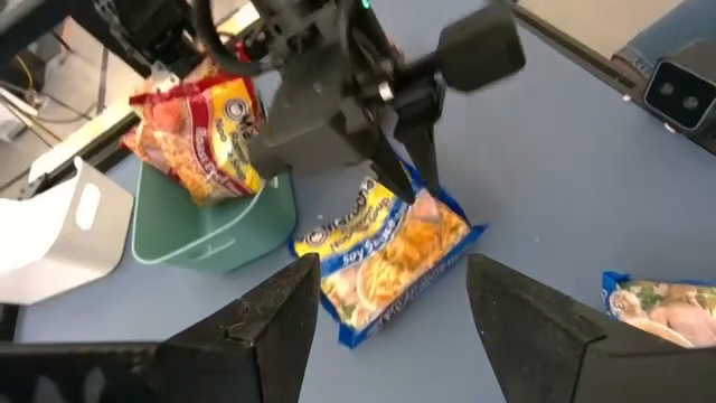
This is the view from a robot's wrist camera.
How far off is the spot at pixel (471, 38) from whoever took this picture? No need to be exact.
7 in
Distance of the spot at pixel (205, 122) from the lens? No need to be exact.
13 in
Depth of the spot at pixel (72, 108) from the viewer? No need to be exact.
115 in
